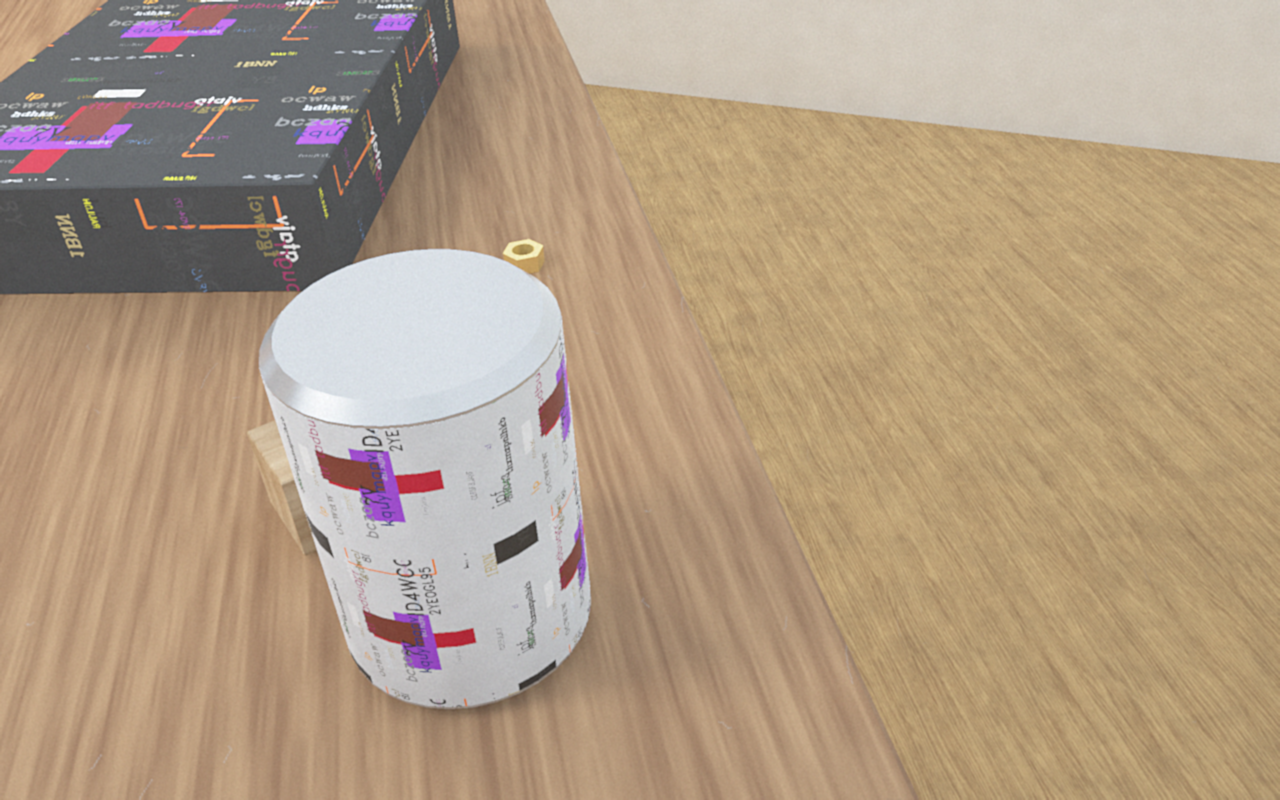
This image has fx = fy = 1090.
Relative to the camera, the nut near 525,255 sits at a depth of 0.49 m.
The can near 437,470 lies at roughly 0.25 m from the camera.
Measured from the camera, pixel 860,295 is 2.14 m away.
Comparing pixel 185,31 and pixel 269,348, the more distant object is pixel 185,31.
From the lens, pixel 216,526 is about 0.37 m away.
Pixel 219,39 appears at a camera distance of 0.60 m.
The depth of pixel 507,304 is 0.27 m.
